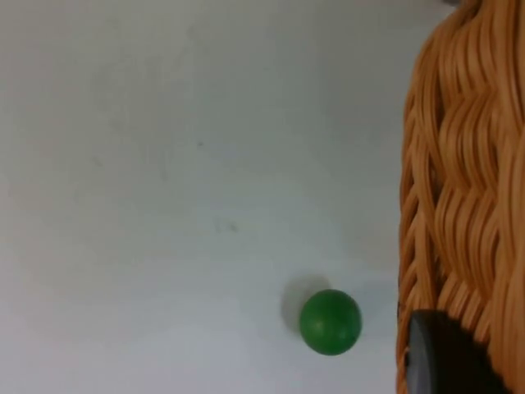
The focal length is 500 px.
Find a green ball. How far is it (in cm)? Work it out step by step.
Pixel: (330, 324)
Opposite edges: (330, 290), (330, 355)
Size in the image = 355 − 290 = 65 px
Actual size ≈ 4.3 cm
Depth = focal length × actual size / size in the image = 500 × 4.3 / 65 = 33.1 cm
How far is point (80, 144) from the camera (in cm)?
29.9
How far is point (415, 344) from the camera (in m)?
0.12
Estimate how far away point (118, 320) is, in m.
0.31
